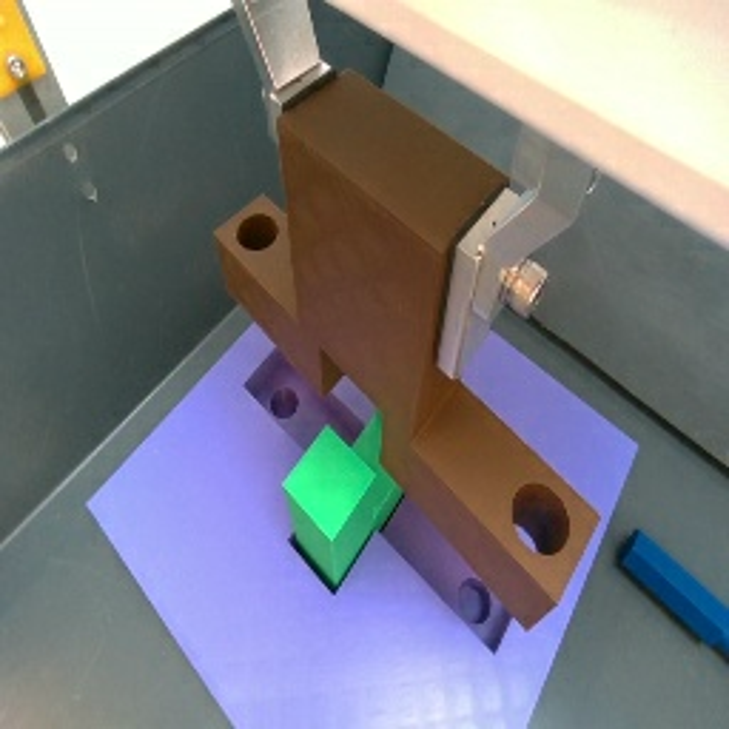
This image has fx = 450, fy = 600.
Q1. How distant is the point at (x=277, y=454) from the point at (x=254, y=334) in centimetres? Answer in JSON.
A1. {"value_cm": 6.9}

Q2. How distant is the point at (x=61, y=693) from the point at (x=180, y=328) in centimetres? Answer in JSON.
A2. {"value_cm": 19.2}

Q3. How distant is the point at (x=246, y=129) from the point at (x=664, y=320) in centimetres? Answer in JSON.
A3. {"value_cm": 33.1}

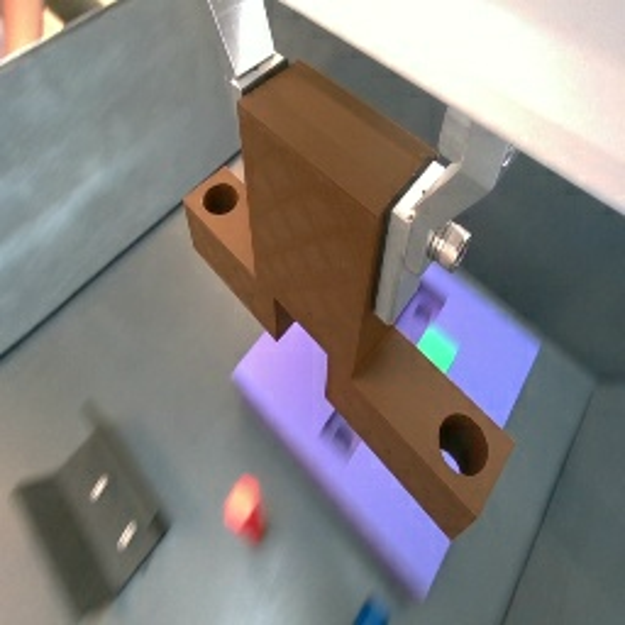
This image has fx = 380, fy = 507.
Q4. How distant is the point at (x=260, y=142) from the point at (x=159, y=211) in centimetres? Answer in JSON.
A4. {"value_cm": 45.7}

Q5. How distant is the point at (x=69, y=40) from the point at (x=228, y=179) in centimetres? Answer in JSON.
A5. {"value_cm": 38.2}

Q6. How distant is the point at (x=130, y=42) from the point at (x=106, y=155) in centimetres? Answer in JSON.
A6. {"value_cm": 11.4}

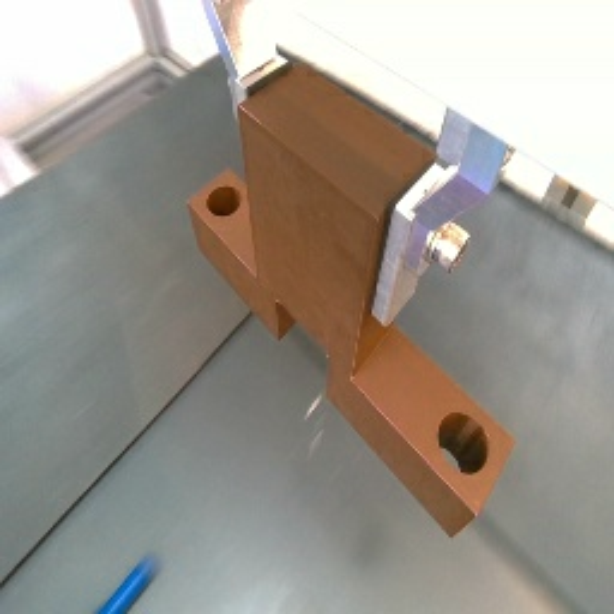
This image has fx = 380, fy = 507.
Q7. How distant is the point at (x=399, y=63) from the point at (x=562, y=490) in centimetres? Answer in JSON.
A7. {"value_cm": 34.5}

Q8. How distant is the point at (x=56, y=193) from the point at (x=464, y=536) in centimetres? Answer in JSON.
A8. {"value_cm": 45.0}

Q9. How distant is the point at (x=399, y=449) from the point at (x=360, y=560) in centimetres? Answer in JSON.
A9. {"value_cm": 21.3}

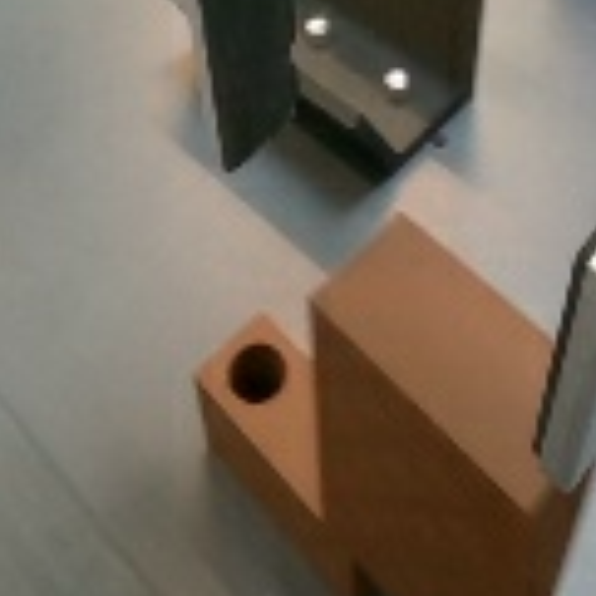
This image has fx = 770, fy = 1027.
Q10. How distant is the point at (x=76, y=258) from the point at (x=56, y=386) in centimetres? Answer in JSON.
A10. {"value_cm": 5.2}

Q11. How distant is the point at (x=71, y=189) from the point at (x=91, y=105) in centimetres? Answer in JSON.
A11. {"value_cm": 4.6}

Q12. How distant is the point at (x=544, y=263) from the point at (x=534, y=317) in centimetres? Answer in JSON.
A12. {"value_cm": 2.3}

